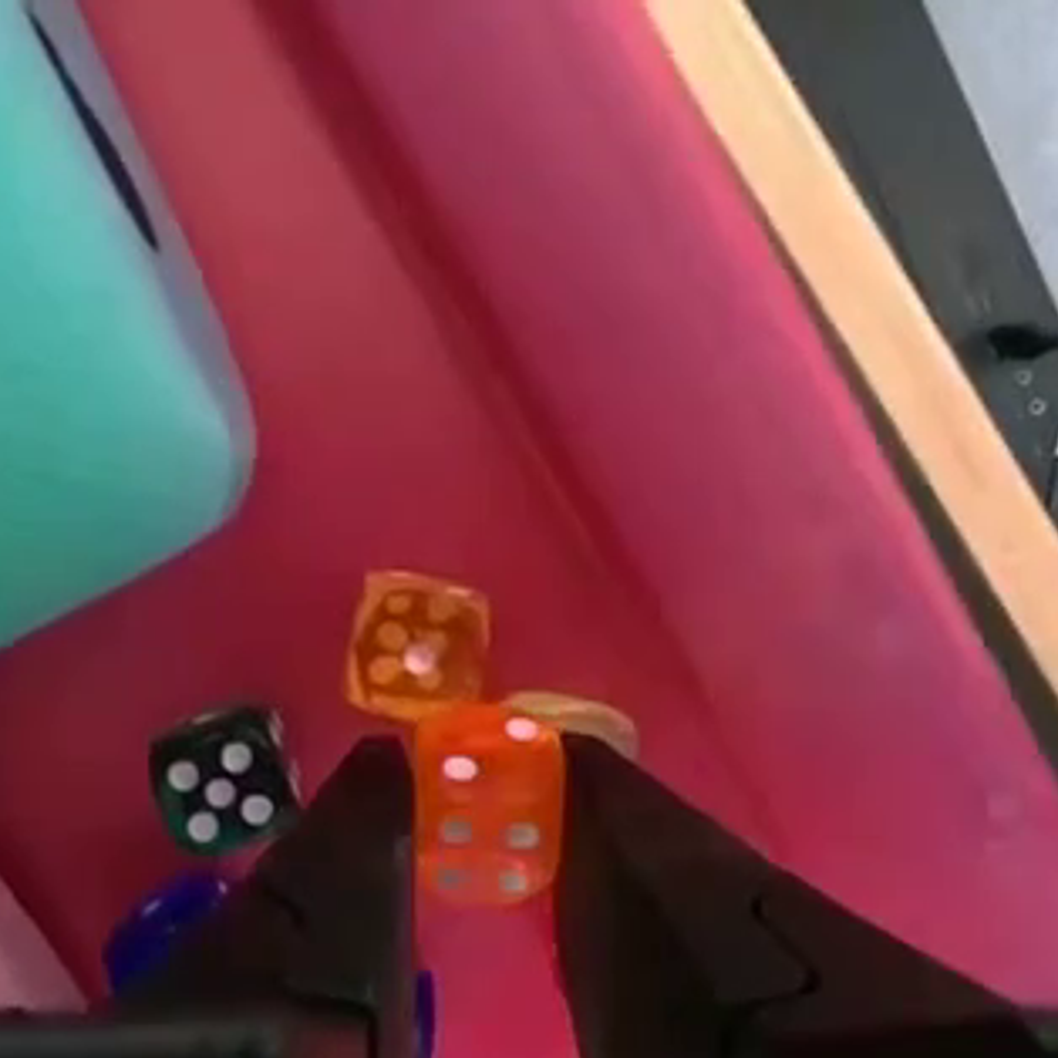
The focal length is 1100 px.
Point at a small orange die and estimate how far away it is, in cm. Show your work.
Pixel: (483, 746)
Endpoints: (490, 705), (490, 904)
Size in the image = 904 − 705 = 199 px
Real size ≈ 1.8 cm
Distance = focal length × real size ÷ size in the image = 1100 × 1.8 ÷ 199 = 9.9 cm
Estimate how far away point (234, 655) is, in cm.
12.4
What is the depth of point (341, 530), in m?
0.124
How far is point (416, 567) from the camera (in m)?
0.124
